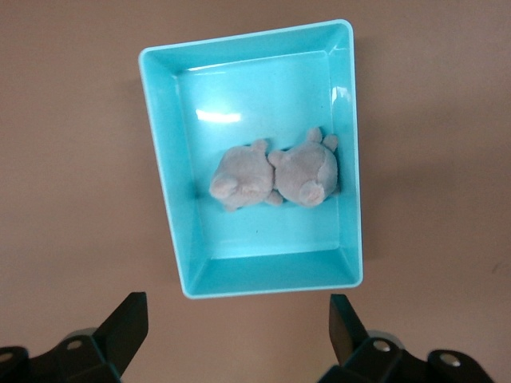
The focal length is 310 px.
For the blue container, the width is 24.4 cm.
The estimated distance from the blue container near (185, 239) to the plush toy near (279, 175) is 16.0 cm.
